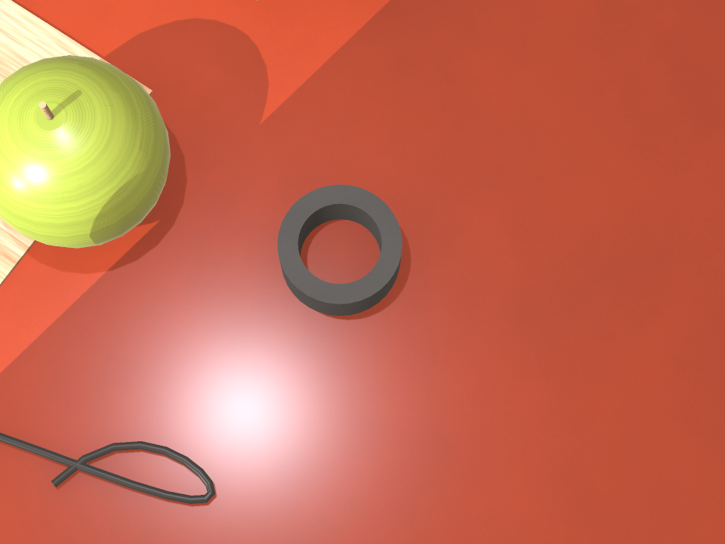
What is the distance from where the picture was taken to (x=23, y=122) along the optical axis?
39.2cm

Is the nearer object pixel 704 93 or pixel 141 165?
pixel 141 165

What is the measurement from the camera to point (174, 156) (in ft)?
1.508

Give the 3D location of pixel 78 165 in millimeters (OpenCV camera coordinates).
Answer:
(-98, -37, 391)

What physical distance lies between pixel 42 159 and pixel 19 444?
4.35 inches

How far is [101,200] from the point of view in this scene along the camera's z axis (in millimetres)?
398

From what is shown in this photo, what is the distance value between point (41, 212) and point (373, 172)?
0.134m

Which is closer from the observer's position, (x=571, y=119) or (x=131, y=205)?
(x=131, y=205)

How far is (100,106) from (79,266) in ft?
0.257

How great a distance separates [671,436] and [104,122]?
24.0cm

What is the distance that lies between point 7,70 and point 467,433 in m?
0.240

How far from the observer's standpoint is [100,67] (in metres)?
0.408

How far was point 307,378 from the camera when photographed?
0.435m

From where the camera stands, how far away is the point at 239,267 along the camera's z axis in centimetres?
44.7

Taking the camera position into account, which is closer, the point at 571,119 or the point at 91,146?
the point at 91,146

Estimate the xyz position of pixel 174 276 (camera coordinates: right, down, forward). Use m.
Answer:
(-0.074, 0.002, 0.446)

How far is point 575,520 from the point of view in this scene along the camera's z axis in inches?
16.58

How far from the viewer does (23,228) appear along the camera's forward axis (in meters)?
0.408

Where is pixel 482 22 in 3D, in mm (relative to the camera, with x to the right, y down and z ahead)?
(51, -106, 477)

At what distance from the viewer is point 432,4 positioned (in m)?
0.479

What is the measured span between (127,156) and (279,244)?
0.220ft
